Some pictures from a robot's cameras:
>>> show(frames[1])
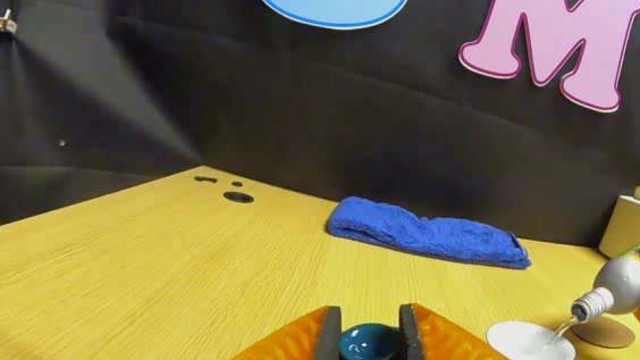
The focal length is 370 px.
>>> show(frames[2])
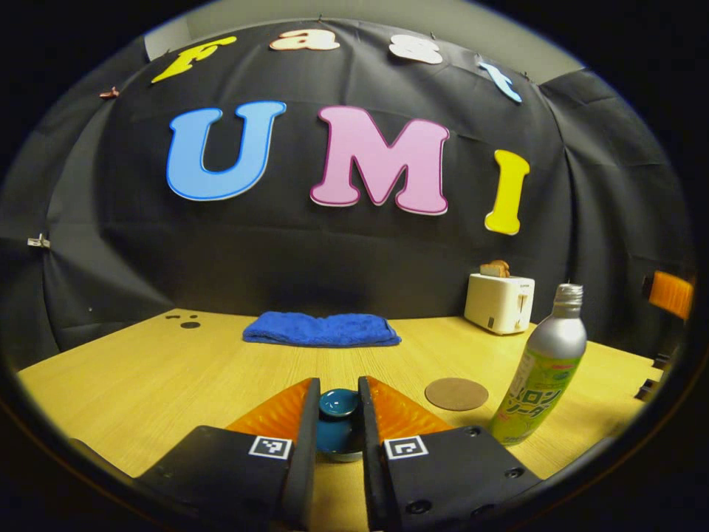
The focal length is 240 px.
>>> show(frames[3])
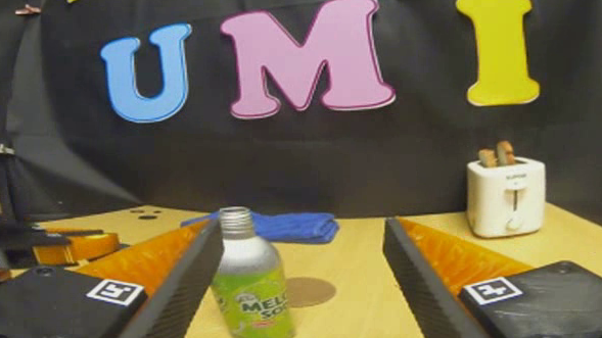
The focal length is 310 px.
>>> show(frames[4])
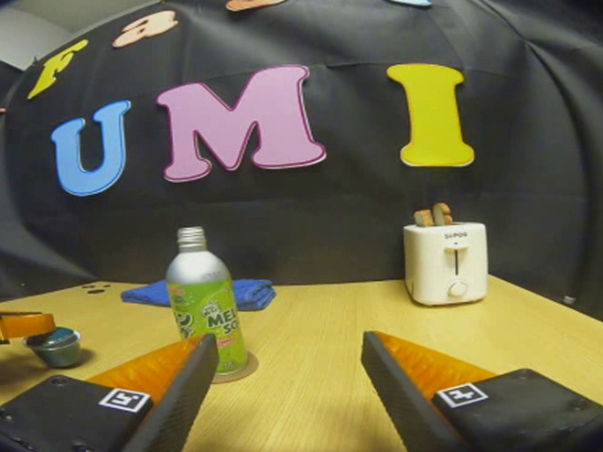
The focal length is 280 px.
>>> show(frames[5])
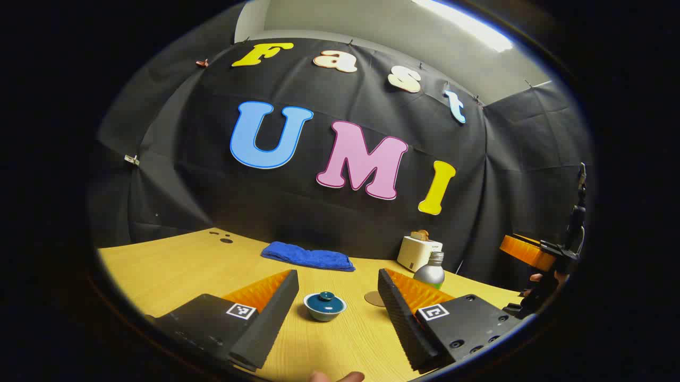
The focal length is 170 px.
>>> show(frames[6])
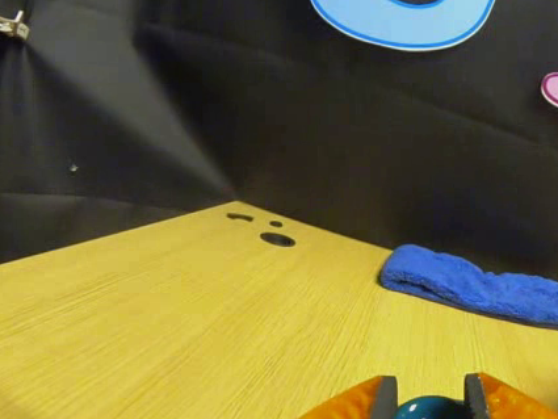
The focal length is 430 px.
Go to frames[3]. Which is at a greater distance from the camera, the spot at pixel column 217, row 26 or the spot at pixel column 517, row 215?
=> the spot at pixel column 217, row 26
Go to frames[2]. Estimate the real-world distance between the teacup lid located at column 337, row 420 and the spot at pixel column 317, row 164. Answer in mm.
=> 610 mm
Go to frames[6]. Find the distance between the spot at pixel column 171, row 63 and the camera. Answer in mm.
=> 705 mm
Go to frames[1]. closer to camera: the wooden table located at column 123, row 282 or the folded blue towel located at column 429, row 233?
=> the wooden table
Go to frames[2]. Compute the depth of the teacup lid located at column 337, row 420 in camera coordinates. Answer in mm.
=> 97 mm
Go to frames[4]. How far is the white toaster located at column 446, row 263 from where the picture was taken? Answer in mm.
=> 392 mm
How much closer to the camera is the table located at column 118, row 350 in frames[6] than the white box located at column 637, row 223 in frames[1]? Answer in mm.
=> 284 mm
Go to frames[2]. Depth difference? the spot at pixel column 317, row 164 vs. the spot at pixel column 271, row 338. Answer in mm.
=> 89 mm
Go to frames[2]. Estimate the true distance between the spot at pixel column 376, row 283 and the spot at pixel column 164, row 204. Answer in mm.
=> 656 mm
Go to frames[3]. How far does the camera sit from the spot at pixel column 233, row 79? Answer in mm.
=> 649 mm
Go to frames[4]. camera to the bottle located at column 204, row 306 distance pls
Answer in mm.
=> 225 mm
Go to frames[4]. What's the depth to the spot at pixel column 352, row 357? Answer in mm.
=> 275 mm
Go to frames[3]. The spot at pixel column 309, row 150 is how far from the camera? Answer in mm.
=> 655 mm
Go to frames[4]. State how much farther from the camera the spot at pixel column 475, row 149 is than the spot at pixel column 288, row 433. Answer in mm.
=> 346 mm
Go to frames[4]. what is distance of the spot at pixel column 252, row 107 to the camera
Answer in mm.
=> 520 mm
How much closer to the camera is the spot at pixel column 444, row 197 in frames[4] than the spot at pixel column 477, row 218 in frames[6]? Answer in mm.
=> 124 mm
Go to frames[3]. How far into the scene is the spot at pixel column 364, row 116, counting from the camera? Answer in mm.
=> 609 mm
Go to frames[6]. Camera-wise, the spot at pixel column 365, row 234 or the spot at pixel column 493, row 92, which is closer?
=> the spot at pixel column 493, row 92
